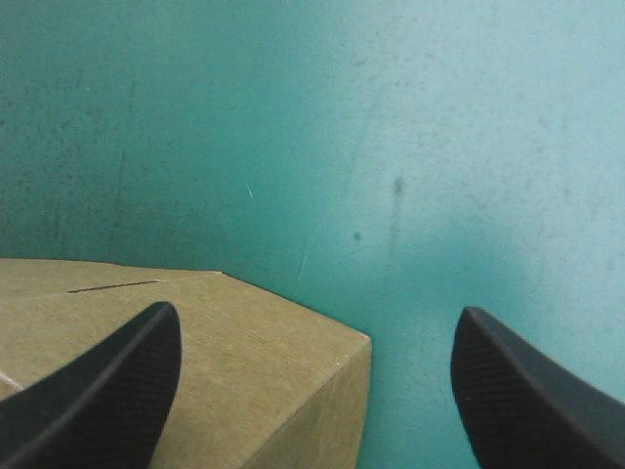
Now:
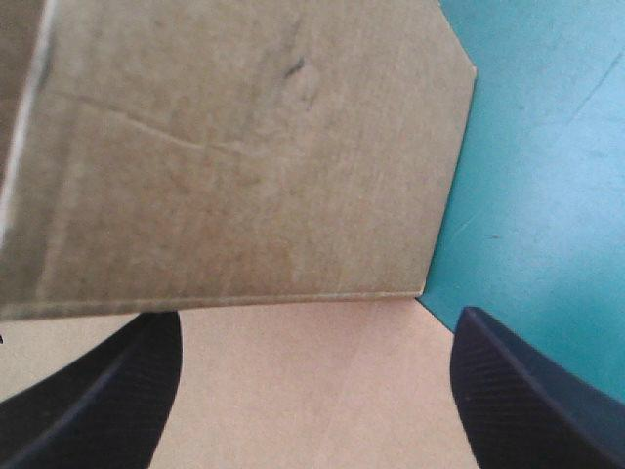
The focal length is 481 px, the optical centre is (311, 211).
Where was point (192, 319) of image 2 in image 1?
out of view
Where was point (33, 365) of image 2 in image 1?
out of view
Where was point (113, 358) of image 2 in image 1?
on the gripper
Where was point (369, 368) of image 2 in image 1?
out of view
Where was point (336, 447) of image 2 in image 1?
out of view
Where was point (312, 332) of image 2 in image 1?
out of view
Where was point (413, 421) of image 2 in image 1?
out of view
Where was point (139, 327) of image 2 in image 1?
on the gripper
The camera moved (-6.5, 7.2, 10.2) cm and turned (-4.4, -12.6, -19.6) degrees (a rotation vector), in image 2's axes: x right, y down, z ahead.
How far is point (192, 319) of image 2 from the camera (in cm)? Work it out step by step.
Same point in image 1: out of view, so can't triangulate
Estimated depth ≈ 27.8 cm
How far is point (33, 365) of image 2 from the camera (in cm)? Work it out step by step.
Same point in image 1: out of view, so can't triangulate
Estimated depth ≈ 37.0 cm
